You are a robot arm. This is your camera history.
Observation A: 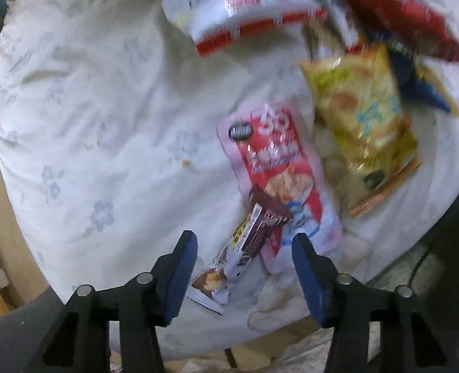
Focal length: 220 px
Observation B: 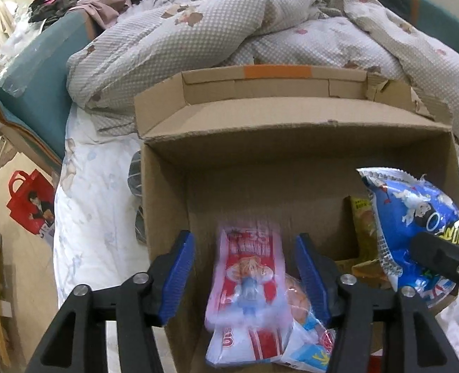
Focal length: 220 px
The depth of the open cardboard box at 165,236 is 0.146 meters.
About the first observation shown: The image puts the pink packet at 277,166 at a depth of 0.136 meters.
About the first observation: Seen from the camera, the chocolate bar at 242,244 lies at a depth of 0.128 meters.
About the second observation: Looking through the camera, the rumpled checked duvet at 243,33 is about 0.283 meters away.
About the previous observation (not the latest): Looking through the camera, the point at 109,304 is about 0.065 meters away.
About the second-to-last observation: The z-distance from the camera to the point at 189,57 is 0.132 meters.
